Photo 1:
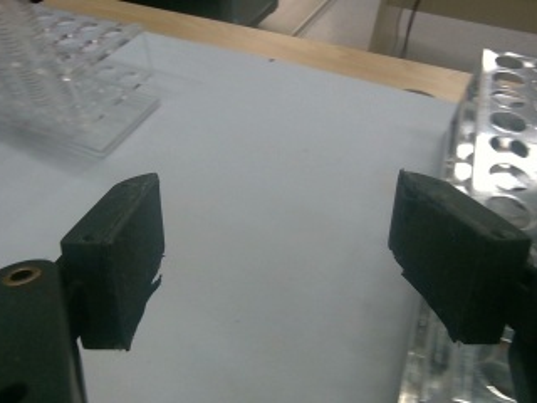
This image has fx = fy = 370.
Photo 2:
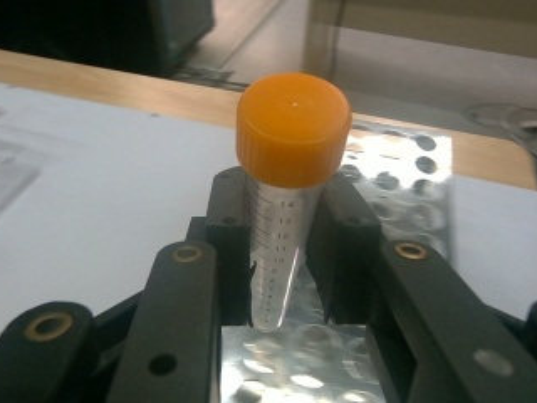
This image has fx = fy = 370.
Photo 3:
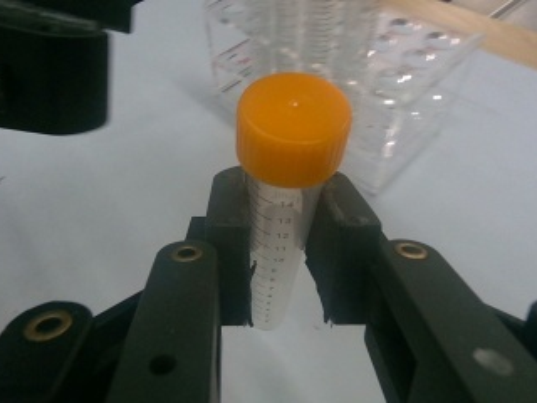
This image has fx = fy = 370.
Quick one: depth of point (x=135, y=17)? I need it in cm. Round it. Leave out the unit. 38
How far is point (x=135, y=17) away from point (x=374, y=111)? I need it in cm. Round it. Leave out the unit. 31
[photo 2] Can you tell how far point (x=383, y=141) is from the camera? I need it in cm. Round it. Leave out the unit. 26
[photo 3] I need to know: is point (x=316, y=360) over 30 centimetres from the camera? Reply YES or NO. NO
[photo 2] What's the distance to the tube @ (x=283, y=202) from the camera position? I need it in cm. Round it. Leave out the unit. 7
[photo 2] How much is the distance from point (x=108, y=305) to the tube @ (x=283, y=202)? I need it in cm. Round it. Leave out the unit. 23
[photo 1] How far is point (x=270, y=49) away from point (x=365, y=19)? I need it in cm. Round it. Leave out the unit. 191
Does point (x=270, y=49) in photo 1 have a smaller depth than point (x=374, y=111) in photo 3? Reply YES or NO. NO
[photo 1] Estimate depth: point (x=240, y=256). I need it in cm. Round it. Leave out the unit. 23
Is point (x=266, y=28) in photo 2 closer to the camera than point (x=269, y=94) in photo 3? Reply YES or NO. NO
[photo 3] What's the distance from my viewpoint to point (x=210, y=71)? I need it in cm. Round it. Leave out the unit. 32
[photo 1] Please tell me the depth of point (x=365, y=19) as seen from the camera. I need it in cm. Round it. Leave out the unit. 207
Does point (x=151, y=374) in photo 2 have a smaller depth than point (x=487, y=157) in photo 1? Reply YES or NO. YES
